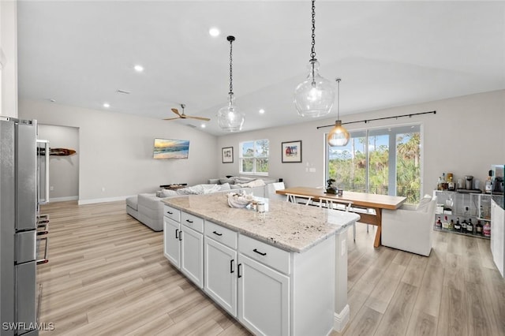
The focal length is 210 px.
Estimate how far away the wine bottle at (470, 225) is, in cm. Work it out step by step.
Opposite edges: (470, 218), (469, 233)
True size ~ 27.0 cm
Size in pixels = sqrt((470 - 469)**2 + (233 - 218)**2) = 15 px
Depth = focal length * true size / size in pixels = 210 * 27.0 / 15 = 378.0 cm
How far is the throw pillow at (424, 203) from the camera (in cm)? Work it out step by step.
Opposite edges: (428, 194), (420, 211)
True size ~ 27.4 cm
Size in pixels = sqrt((428 - 420)**2 + (211 - 194)**2) = 19 px
Depth = focal length * true size / size in pixels = 210 * 27.4 / 19 = 302.8 cm
